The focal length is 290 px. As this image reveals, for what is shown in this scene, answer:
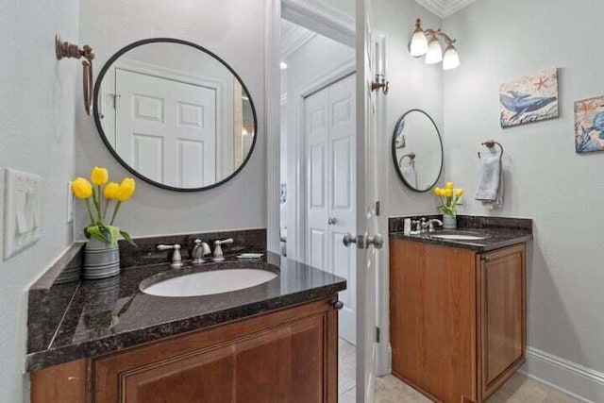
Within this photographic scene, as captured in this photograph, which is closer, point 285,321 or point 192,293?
point 285,321

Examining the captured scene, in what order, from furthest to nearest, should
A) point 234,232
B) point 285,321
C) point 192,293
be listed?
point 234,232, point 192,293, point 285,321

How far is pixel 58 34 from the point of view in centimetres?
74

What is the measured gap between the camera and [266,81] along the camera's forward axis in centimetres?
143

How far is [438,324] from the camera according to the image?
5.41 feet

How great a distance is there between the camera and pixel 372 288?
1496mm

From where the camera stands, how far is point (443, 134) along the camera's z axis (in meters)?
2.38

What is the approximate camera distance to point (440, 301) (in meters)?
1.64

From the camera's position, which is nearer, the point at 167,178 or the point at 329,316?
the point at 329,316

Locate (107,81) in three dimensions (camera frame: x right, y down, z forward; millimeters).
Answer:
(-746, -459, 1096)

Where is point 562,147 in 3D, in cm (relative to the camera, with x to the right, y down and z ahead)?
(161, -33, 177)

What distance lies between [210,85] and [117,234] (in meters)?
0.76

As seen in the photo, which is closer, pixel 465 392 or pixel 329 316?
pixel 329 316

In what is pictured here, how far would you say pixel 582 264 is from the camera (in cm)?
169

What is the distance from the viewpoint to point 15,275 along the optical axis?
429mm

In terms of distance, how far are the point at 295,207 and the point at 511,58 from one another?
2.02 m

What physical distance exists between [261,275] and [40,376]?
2.25ft

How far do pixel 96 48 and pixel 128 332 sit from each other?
3.51 feet

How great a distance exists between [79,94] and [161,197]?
460mm

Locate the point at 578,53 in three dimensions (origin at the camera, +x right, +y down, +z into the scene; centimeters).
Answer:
(165, -88, 171)

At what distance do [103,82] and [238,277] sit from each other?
91 cm

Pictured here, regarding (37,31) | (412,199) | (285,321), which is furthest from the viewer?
(412,199)

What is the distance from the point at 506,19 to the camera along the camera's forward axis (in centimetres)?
203
